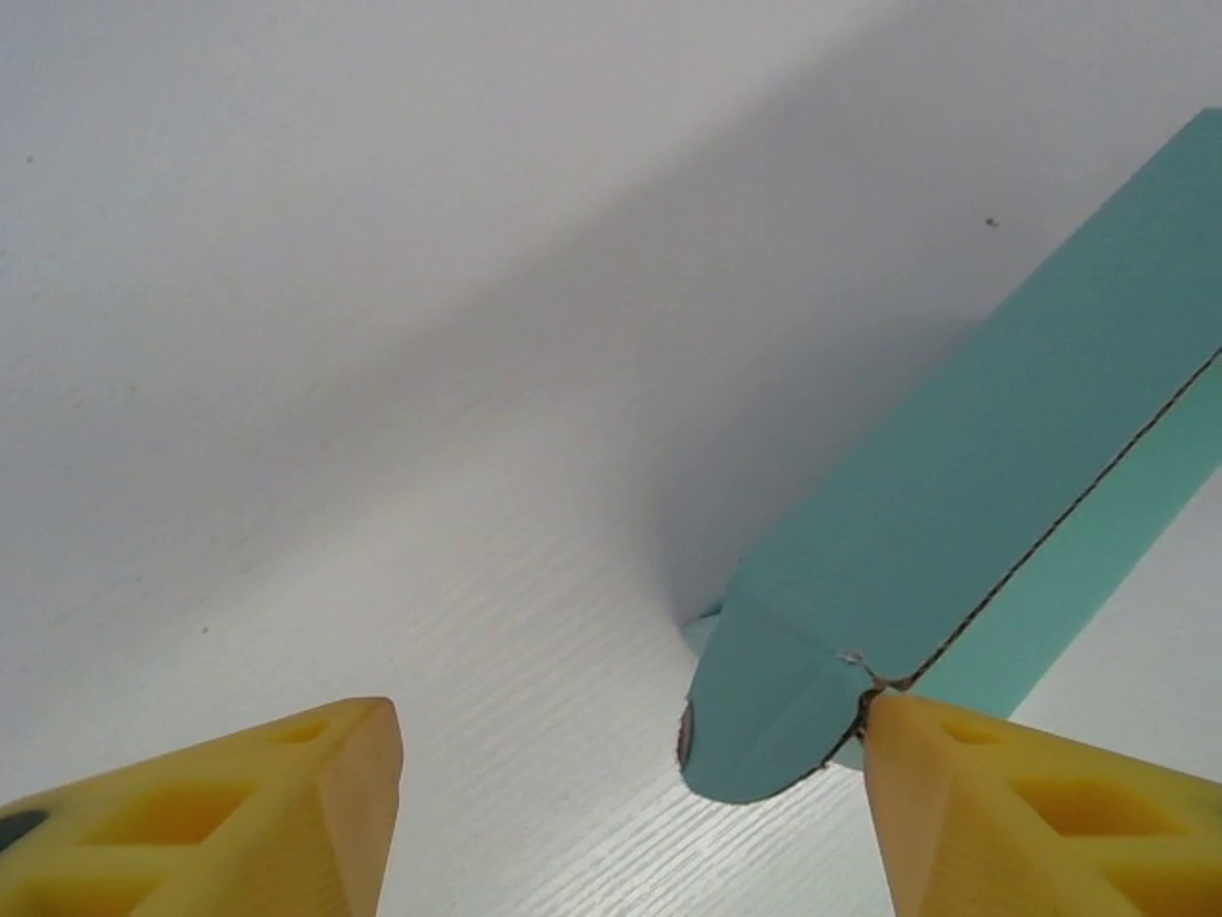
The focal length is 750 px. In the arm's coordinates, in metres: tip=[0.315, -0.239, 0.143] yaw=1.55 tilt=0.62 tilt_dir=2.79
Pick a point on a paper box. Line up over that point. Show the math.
Paper box: at (764, 717)
Going straight down, the gripper lands at: (522, 631)
Error right in the image ≈ 0.028 m
Error up in the image ≈ -0.003 m
Image right, in the arm's axes = (cos(yaw), sin(yaw)) = (cos(1.55), sin(1.55)) = (0.021, 1.000)
Image up, in the arm's axes = (-sin(yaw), cos(yaw)) = (-1.000, 0.021)
Move = error right · image right + error up · image up = 0.028 · (0.021, 1.000) + (-0.003) · (-1.000, 0.021) = (0.004, 0.028) m
Target = tip + move = (0.315, -0.239) + (0.004, 0.028) = (0.319, -0.211) m
Distance to move = √(0.004² + 0.028²) = 0.028 m
Lined up to begin with (within 0.02 m)? 0.028 ≥ 0.02, so no
